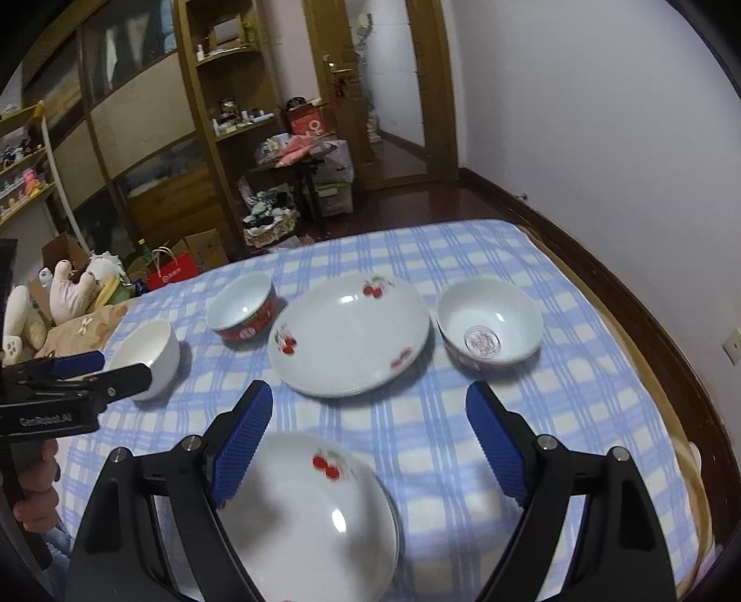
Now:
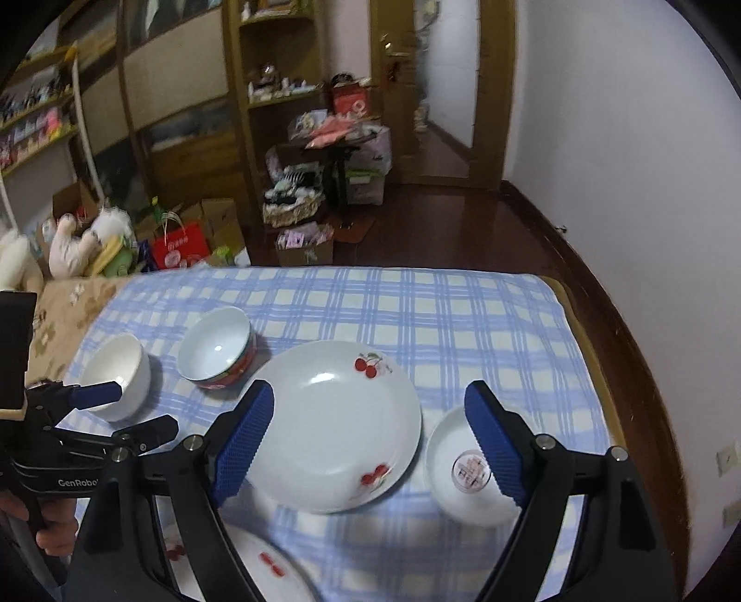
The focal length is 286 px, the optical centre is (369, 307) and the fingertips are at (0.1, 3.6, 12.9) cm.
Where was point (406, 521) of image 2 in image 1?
[440, 394]
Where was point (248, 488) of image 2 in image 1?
[290, 397]
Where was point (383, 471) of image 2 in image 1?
[407, 354]
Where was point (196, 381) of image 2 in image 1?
[228, 333]
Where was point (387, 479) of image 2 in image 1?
[412, 358]
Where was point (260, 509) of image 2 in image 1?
[304, 417]
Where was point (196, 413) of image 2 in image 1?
[230, 365]
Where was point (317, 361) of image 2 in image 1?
[330, 295]
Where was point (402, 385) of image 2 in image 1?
[406, 293]
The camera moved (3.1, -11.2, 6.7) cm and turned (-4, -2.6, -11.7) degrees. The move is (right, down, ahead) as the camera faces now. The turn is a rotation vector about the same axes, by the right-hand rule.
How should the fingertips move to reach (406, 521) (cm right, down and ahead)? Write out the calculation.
Match in image 1: (440, 394)
Lens distortion: too large to triangulate
Depth by eye ≈ 20.2 cm
Right of the camera ≈ 3.3 cm
Down from the camera ≈ 19.2 cm
Offset = (right, down, depth) - fingertips = (3.3, 19.2, 20.2) - (0.1, 3.6, 12.9) = (3.2, 15.6, 7.3) cm
Between the fingers? no
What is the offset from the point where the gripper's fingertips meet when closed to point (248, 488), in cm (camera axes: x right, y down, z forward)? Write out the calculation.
Match in image 1: (290, 397)
Lens distortion: too large to triangulate
Depth by eye ≈ 21.6 cm
Right of the camera ≈ -11.7 cm
Down from the camera ≈ 17.5 cm
Offset = (right, down, depth) - fingertips = (-11.7, 17.5, 21.6) - (0.1, 3.6, 12.9) = (-11.8, 13.9, 8.7) cm
Between the fingers? no
